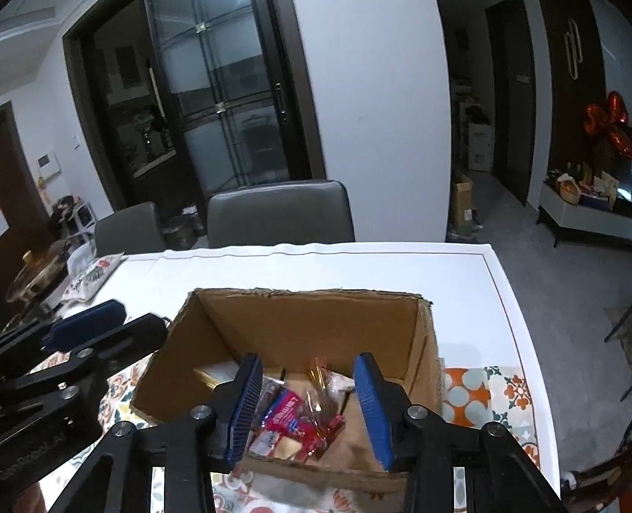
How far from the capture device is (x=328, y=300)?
0.240 meters

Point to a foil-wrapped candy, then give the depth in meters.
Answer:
(322, 403), 0.273 meters

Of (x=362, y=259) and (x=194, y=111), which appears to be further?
(x=194, y=111)

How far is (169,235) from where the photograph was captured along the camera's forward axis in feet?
6.729

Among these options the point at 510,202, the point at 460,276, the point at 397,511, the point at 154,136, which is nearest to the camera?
the point at 397,511

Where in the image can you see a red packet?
(286, 414)

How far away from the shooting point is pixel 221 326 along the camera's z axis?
0.298 m

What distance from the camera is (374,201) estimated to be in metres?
1.315

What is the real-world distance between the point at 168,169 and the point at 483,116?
3.464m

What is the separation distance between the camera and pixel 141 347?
0.105m

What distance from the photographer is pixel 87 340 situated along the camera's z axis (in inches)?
4.51

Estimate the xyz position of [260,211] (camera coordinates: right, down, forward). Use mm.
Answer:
(-133, -109, 649)

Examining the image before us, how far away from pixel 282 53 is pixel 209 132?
0.591 metres

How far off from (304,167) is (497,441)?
4.617 ft

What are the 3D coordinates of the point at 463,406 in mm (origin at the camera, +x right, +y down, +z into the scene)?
(179, 173, 259)

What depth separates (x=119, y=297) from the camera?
1.841 ft

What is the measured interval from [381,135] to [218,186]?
97.6cm

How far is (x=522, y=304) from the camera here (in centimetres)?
120.5

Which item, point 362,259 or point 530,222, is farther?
point 530,222

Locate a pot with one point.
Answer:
(36, 277)
